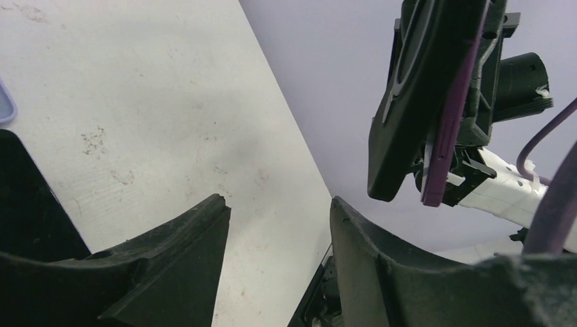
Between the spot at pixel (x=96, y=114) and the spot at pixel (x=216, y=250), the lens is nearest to the spot at pixel (x=216, y=250).
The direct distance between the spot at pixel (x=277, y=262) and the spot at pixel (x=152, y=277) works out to 44.5 centimeters.
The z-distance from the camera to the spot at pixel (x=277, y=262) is 49.3 centimeters.
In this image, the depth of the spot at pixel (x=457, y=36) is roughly 9.6 centimeters.
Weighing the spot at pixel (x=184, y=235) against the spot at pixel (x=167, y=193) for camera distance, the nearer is the spot at pixel (x=184, y=235).
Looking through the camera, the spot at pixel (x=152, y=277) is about 6.9 centimeters away.
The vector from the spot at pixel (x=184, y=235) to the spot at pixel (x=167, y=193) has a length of 29.4 centimeters.
